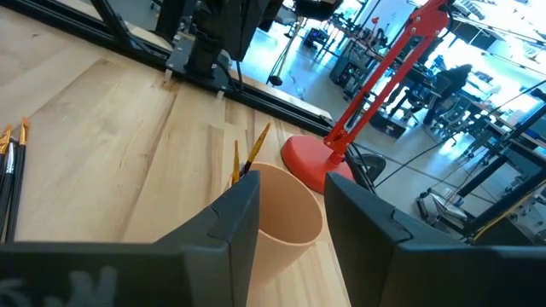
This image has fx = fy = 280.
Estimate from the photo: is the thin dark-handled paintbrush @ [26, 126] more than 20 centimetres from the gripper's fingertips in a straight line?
yes

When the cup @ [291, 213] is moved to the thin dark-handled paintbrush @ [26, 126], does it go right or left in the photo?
left

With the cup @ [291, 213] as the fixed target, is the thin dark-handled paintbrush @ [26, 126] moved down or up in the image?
down

